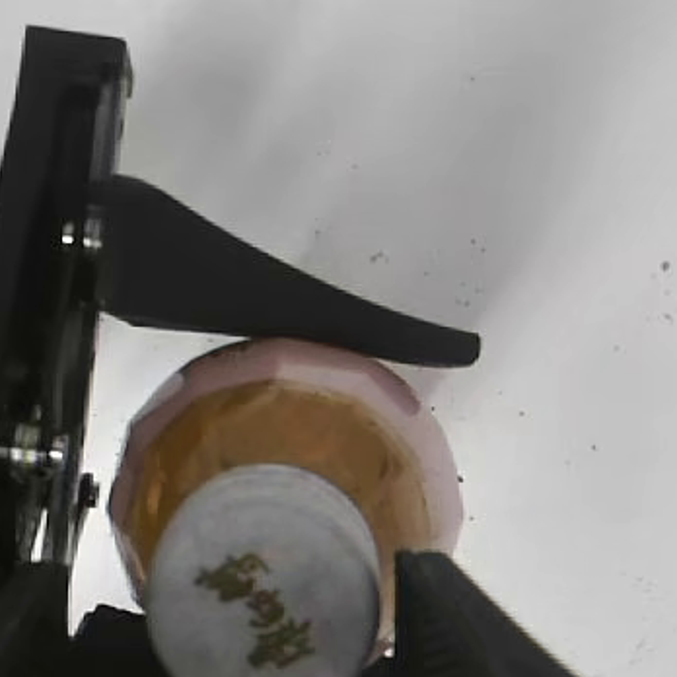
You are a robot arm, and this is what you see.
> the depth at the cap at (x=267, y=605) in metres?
0.109
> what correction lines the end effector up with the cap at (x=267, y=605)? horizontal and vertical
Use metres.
0.004 to the right, 0.010 up
